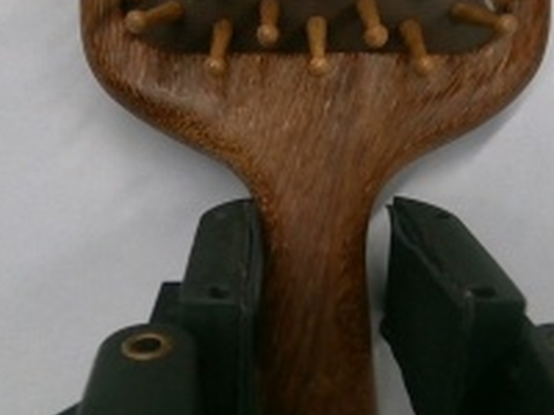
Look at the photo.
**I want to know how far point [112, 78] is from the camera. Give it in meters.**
0.09 m

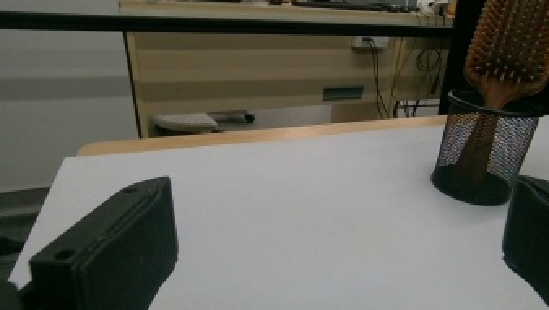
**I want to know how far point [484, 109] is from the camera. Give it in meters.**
0.31 m

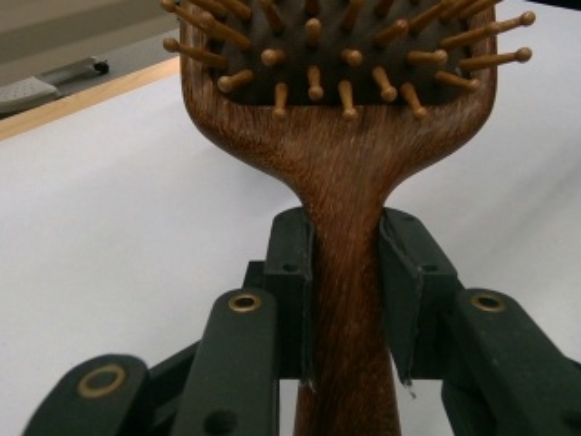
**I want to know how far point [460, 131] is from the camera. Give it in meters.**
0.09 m

